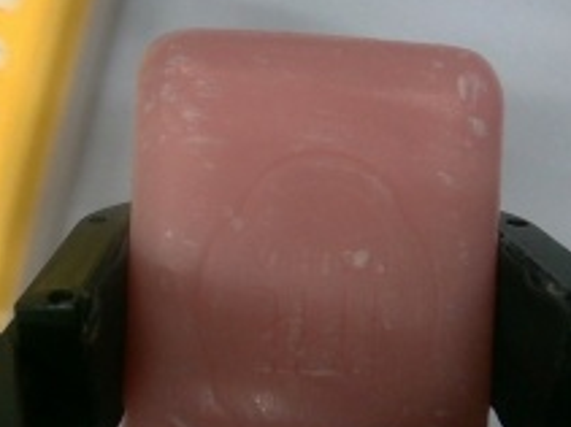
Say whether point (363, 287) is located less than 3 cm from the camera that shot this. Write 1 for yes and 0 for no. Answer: 0
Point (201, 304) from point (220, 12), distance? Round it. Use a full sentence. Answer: The direct distance between point (201, 304) and point (220, 12) works out to 0.13 m.
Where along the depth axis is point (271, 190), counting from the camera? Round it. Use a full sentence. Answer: Point (271, 190) is at a depth of 0.07 m.
